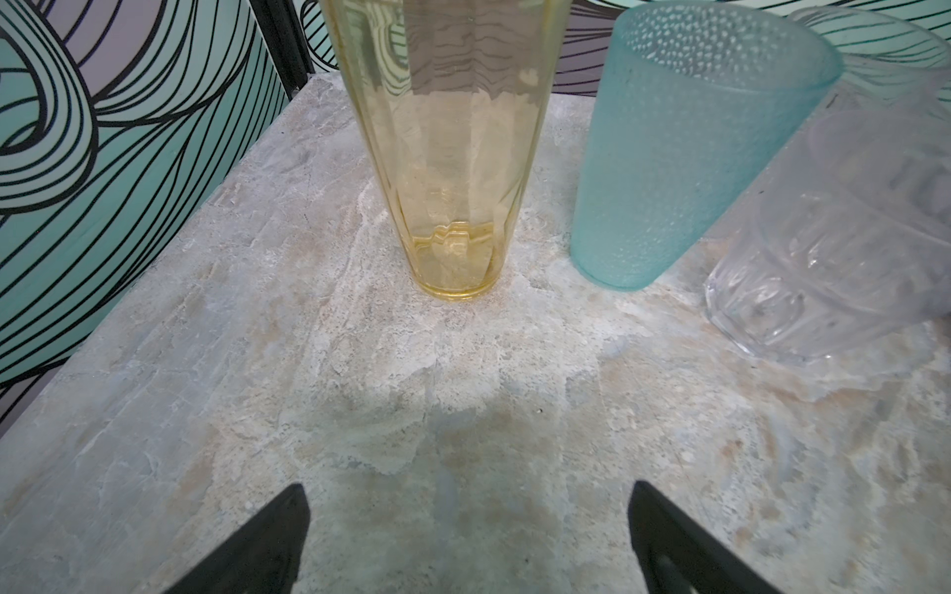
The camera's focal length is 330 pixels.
(1) Scanning the gripper left-to-right across the camera view, does it line up with the teal tumbler at (734, 97) before or after crossing where it is now?
Solution: after
(2) If someone pokes the right side of the teal tumbler at (734, 97) from the camera's perspective, does it slide farther or closer with respect to the amber tumbler at (447, 67)?
Solution: closer
